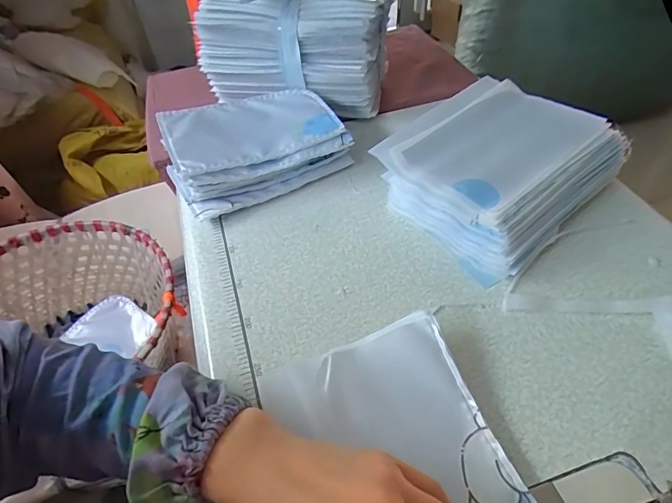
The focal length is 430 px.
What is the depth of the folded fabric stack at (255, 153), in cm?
55.3
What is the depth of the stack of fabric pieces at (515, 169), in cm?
49.9
